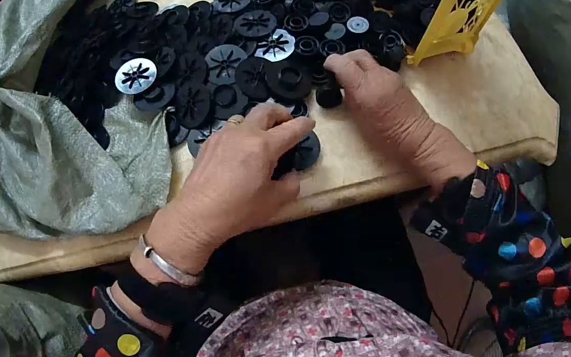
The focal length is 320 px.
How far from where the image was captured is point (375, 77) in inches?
10.86

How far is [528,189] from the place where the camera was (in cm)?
80.4

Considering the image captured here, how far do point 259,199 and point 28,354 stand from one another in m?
0.330

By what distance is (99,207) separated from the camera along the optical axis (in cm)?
30.7

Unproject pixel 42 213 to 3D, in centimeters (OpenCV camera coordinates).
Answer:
(-27.5, 3.5, 28.4)

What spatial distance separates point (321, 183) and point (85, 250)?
0.288m

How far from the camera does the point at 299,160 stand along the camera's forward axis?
0.322m

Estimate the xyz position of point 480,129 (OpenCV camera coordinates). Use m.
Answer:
(0.247, -0.065, 0.342)

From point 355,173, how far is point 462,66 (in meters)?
0.235

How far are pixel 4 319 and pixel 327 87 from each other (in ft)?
1.527

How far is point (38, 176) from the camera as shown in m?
0.317

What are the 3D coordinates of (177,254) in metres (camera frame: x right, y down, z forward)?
(-0.077, 0.054, 0.215)

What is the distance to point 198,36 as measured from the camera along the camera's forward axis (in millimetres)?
355

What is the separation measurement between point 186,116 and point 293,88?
0.121 meters

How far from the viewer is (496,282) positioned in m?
0.241

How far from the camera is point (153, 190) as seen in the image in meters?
0.311

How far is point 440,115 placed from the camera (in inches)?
13.60
